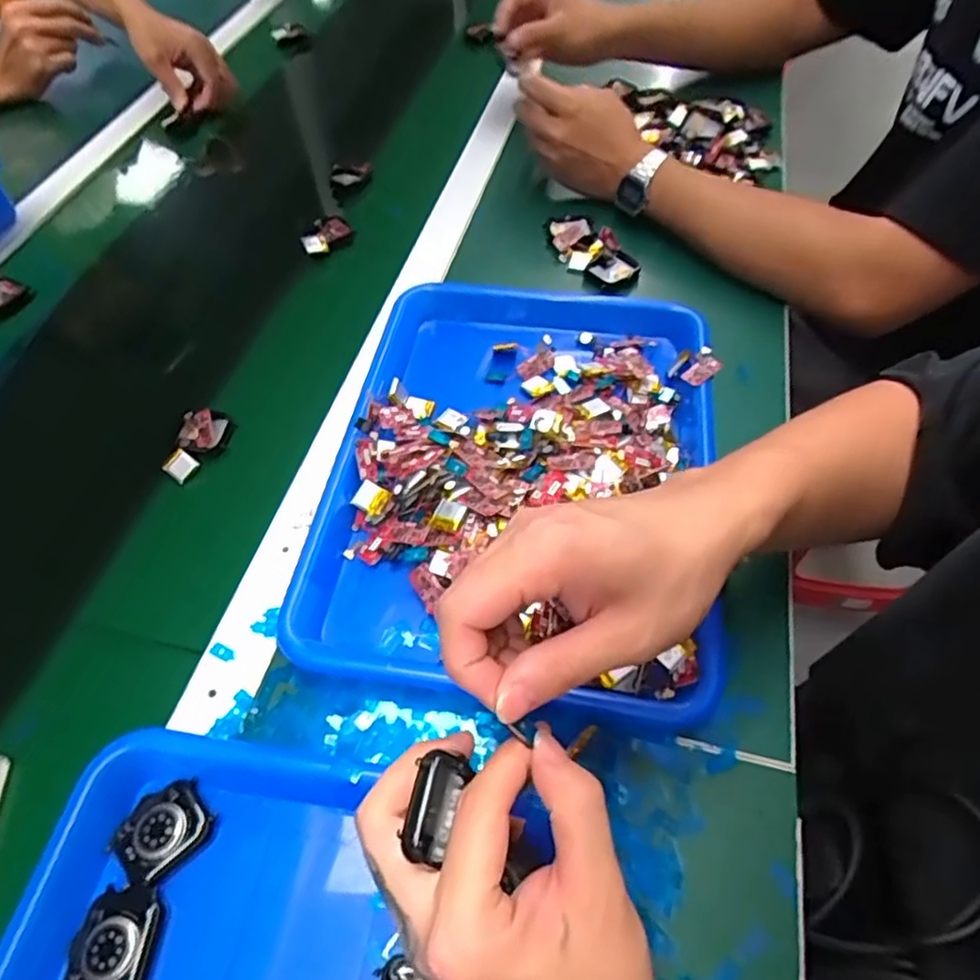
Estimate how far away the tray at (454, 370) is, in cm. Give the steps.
Opposite edges: (276, 633), (722, 630)
True size ≈ 30.4 cm
Apparent size = √((722 − 276)² + (633 − 630)²) = 446 px
Focal length ≈ 650 px
Distance = focal length × true size / apparent size = 650 × 30.4 / 446 = 44.3 cm
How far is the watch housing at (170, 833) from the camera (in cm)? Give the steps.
Opposite edges: (121, 866), (201, 797)
True size ≈ 5.3 cm
Apparent size = √((201 − 121)² + (866 − 797)²) = 106 px
Distance = focal length × true size / apparent size = 650 × 5.3 / 106 = 32.5 cm
